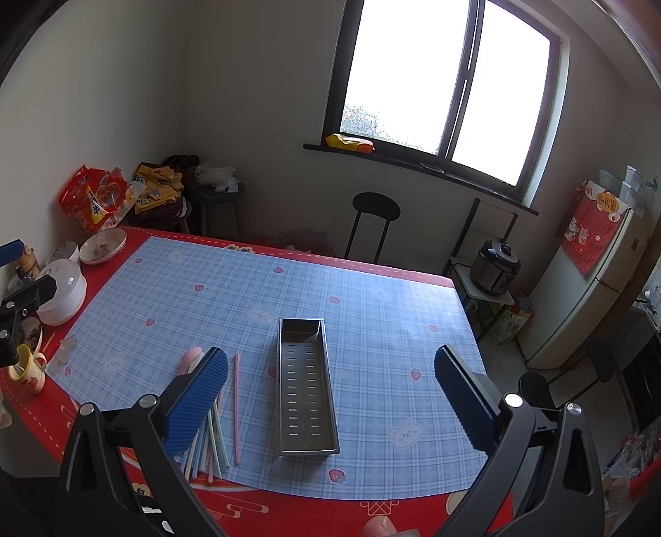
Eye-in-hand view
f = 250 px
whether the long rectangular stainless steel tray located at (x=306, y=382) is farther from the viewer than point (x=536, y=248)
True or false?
False.
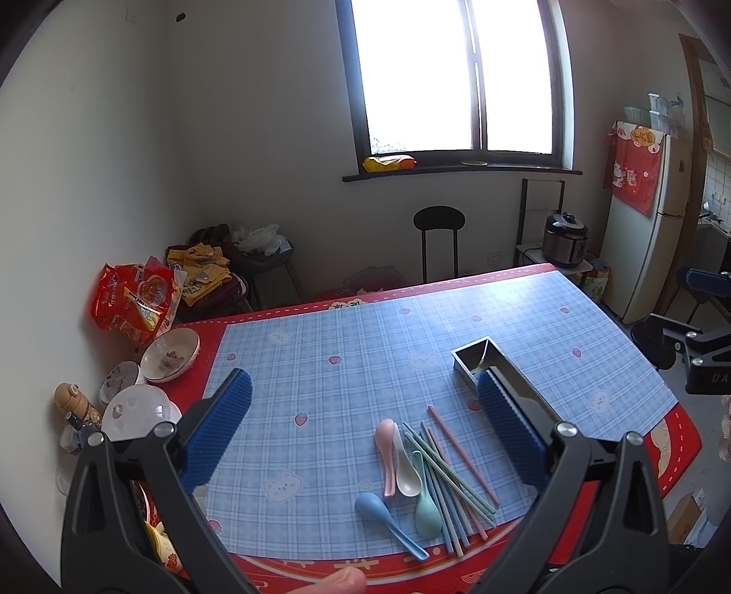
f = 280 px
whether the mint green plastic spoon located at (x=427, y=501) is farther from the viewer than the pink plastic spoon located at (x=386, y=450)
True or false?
False.
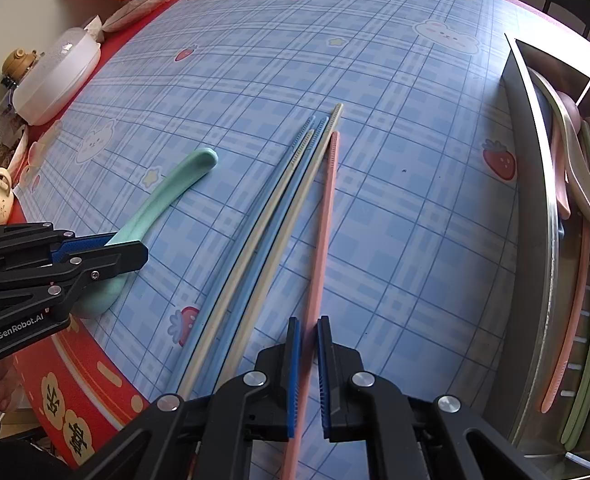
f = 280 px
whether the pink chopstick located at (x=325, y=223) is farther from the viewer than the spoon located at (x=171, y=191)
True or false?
False.
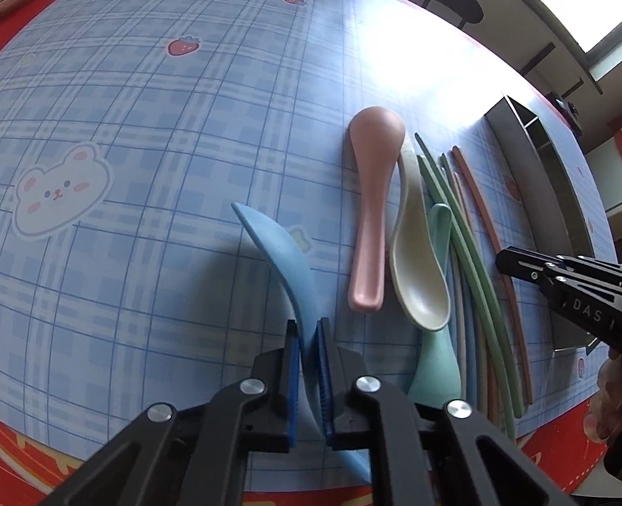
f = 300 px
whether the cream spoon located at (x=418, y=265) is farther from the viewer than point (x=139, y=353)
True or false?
True.
